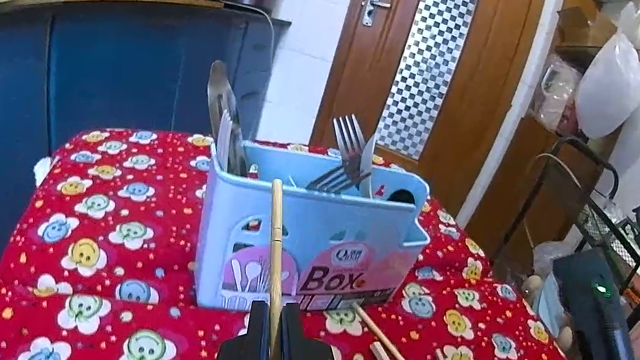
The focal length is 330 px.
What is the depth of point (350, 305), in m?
0.28
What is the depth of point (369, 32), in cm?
130.4
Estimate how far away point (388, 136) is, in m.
1.53
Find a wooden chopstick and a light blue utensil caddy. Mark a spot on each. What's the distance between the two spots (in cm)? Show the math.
Wooden chopstick: pixel (371, 324), depth ≈ 26.5 cm
Light blue utensil caddy: pixel (350, 248), depth ≈ 23.4 cm
Offset in the image plane ≈ 7.2 cm
Depth offset = 26.5 − 23.4 = 3.1 cm
Distance = √(offset in the image plane² + depth offset²) = √(7.2² + 3.1²) = 7.8 cm
